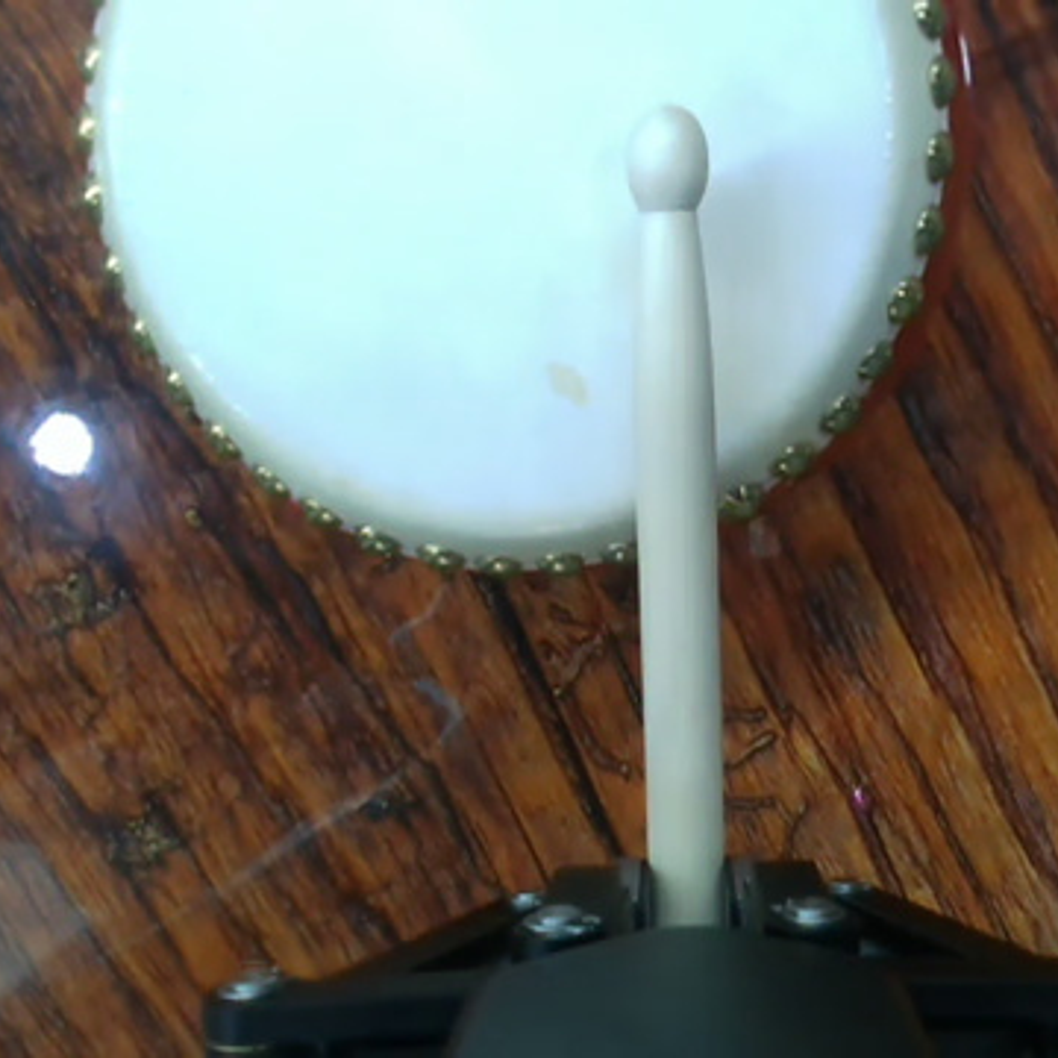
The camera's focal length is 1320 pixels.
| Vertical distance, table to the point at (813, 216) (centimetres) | 12 |
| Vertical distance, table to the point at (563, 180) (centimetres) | 12 |
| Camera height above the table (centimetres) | 37 |
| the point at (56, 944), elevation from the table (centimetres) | 0 |
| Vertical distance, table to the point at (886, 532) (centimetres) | 0 |
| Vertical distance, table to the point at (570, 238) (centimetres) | 12 |
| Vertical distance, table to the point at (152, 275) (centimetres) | 11 |
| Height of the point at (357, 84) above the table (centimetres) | 11 |
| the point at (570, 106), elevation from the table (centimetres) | 12 |
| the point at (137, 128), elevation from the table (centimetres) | 11 |
